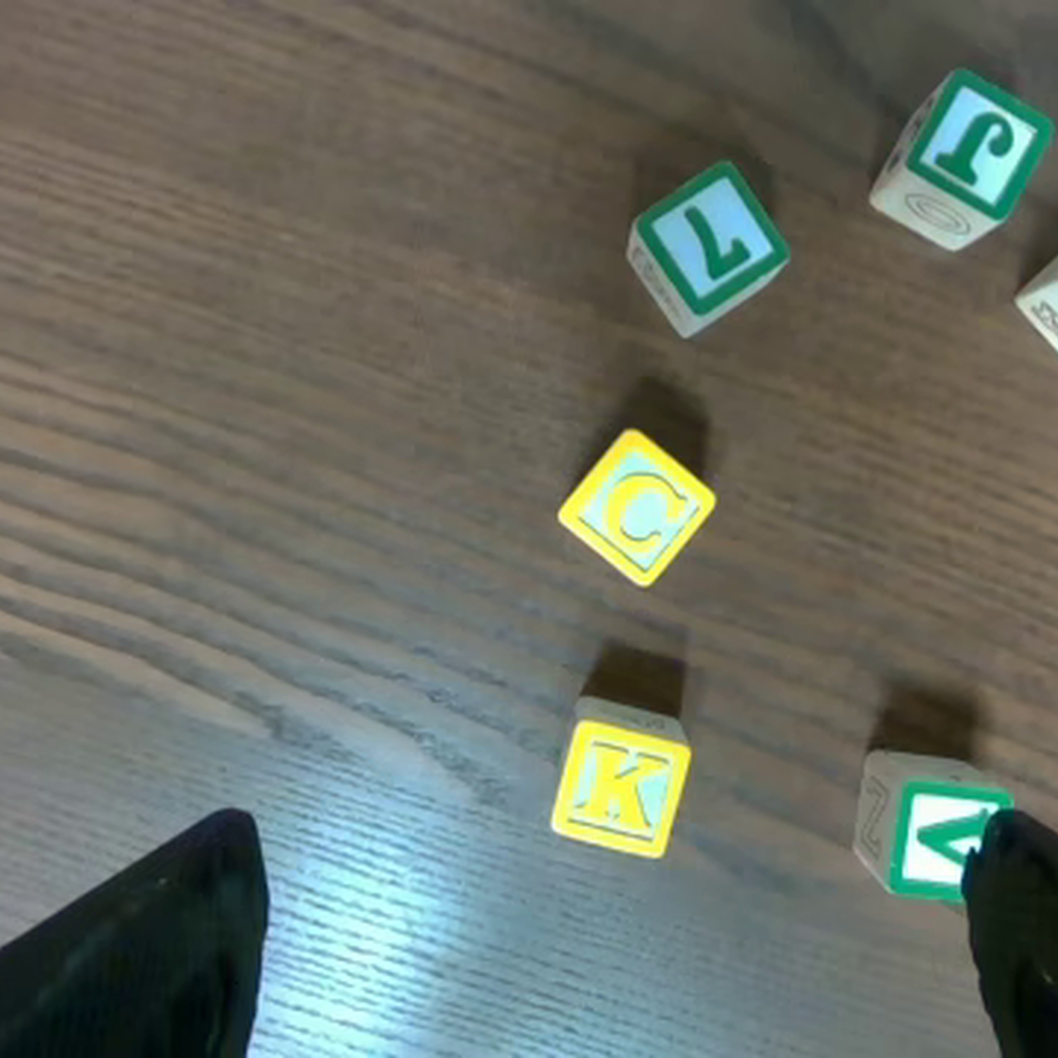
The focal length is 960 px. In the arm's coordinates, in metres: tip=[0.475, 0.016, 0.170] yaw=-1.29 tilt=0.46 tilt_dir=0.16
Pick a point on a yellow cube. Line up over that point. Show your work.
Yellow cube: at (639, 509)
Where the gripper would land: (568, 650)
Error right in the picture ~ 0.016 m
Error up in the picture ~ 0.039 m
Picture right, in the arm's axes = (cos(yaw), sin(yaw)) = (cos(-1.29), sin(-1.29)) = (0.277, -0.961)
Picture up, in the arm's axes = (-sin(yaw), cos(yaw)) = (0.961, 0.277)
Move = error right * picture right + error up * picture up = 0.016 * (0.277, -0.961) + 0.039 * (0.961, 0.277) = (0.042, -0.005) m
New position = tip + move = (0.475, 0.016) + (0.042, -0.005) = (0.517, 0.011) m
Distance to move = sqrt(0.042**2 + (-0.005)**2) = 0.042 m
Lined up before the move (within 0.02 m)? 0.042 >= 0.02, so no
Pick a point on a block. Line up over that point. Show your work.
Block: at (971, 145)
Where the gripper would land: (568, 650)
Error right in the picture ~ 0.101 m
Error up in the picture ~ 0.133 m
Picture right, in the arm's axes = (cos(yaw), sin(yaw)) = (cos(-1.29), sin(-1.29)) = (0.277, -0.961)
Picture up, in the arm's axes = (-sin(yaw), cos(yaw)) = (0.961, 0.277)
Move = error right * picture right + error up * picture up = 0.101 * (0.277, -0.961) + 0.133 * (0.961, 0.277) = (0.156, -0.060) m
New position = tip + move = (0.475, 0.016) + (0.156, -0.060) = (0.631, -0.044) m
Distance to move = sqrt(0.156**2 + (-0.060)**2) = 0.167 m
Lined up before the move (within 0.02 m)? 0.167 >= 0.02, so no
